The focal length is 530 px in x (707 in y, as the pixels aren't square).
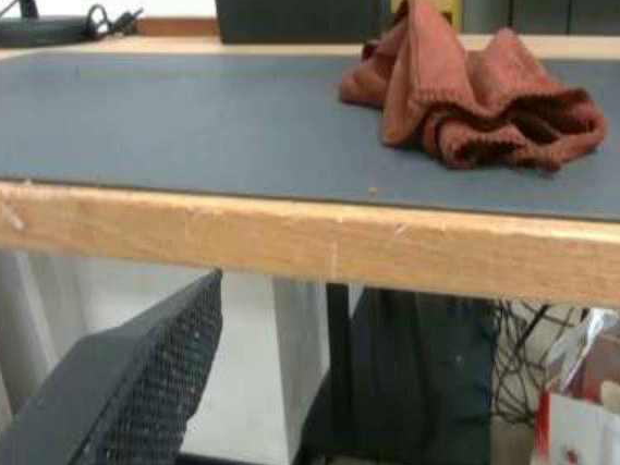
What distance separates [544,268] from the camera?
0.622 ft

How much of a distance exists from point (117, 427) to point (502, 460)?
3.892ft

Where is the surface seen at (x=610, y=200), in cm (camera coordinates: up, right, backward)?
(1.0, 12.3, -20.1)

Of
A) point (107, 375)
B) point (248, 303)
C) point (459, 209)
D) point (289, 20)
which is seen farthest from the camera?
point (248, 303)

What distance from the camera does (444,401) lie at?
122.2 cm

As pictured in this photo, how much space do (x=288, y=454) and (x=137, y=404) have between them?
1126 millimetres

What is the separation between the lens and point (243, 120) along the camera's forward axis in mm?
353

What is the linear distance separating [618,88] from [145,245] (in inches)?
13.81

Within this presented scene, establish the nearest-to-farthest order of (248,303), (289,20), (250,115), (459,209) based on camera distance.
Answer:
(459,209)
(250,115)
(289,20)
(248,303)

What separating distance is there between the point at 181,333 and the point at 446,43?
20.9cm

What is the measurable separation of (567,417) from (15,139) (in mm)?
869

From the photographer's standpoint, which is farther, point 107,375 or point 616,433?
point 616,433

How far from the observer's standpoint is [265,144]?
0.300 meters

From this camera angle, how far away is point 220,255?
0.239 m

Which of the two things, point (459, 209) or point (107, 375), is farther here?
point (459, 209)

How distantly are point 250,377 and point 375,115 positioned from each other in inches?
33.71

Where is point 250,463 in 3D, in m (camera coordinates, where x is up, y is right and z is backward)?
(-0.388, -0.130, -1.200)

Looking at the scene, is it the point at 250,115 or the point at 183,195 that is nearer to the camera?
the point at 183,195

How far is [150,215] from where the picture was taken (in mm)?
247

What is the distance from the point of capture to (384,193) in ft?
0.737

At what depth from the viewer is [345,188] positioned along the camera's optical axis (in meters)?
0.233

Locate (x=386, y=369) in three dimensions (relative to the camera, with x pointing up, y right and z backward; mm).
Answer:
(-267, 200, -1350)

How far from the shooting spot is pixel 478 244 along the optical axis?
197 millimetres
